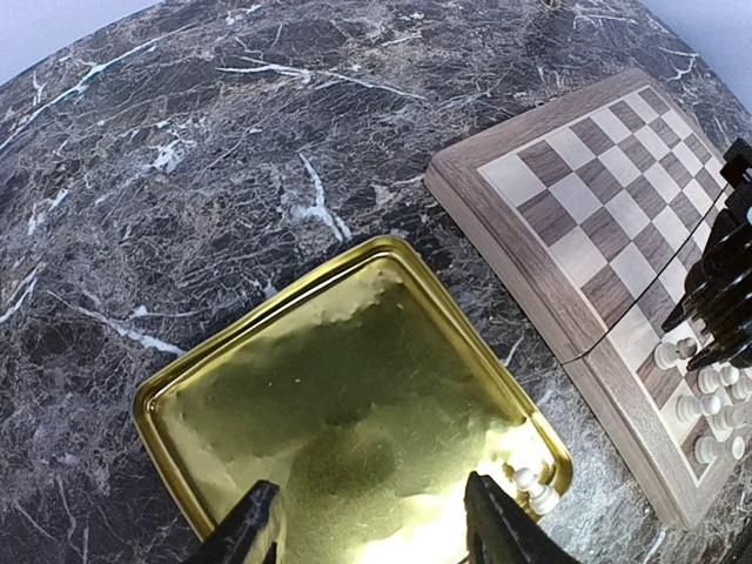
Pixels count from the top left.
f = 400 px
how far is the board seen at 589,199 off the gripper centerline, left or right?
Best guess: 14.0 cm right.
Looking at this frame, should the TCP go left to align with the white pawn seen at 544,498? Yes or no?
No
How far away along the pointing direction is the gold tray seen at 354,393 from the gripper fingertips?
Estimated 9.7 cm.
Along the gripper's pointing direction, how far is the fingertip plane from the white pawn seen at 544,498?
5.0 cm or so.
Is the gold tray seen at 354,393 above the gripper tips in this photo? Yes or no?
Yes.
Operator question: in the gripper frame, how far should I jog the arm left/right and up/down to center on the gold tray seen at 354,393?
Move 0.9 cm left and 4.5 cm down.
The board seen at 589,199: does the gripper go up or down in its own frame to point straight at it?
You'd move up.
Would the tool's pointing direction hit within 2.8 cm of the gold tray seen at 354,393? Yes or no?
No
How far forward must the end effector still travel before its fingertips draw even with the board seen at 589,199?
That'd be 16.9 cm.
